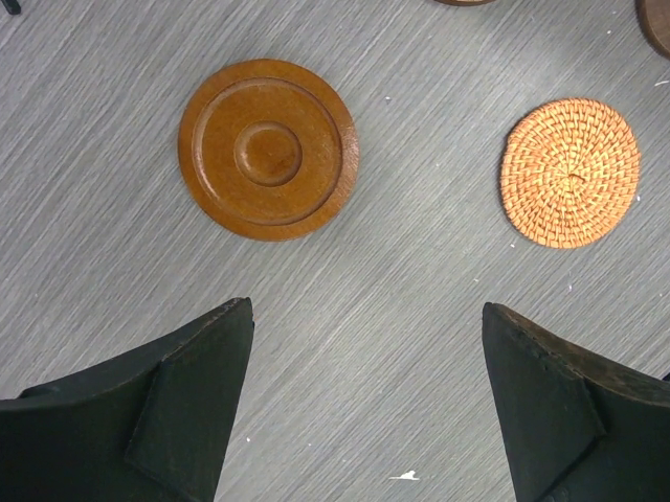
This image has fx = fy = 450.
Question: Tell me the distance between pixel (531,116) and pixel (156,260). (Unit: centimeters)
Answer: 26.0 cm

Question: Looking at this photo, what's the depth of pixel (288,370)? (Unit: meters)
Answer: 0.327 m

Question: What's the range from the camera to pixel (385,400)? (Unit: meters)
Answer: 0.334 m

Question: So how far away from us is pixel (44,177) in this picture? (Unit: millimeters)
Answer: 293 mm

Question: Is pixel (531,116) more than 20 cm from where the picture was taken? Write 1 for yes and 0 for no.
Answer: 1

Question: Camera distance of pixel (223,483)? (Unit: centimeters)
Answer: 34.9 cm

